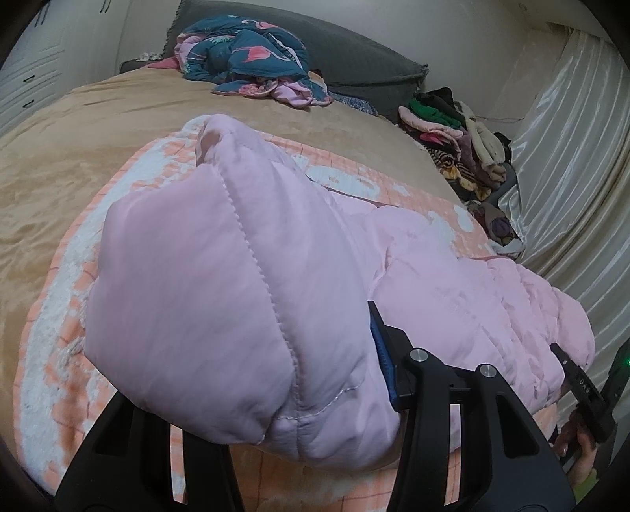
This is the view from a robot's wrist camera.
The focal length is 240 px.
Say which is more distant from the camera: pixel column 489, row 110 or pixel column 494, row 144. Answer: Pixel column 489, row 110.
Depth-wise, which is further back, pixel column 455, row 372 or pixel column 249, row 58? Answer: Pixel column 249, row 58.
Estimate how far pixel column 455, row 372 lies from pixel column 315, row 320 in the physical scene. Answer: 56 mm.
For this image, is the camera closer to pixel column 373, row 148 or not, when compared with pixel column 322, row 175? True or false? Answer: False.
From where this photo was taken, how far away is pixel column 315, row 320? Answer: 65 mm.
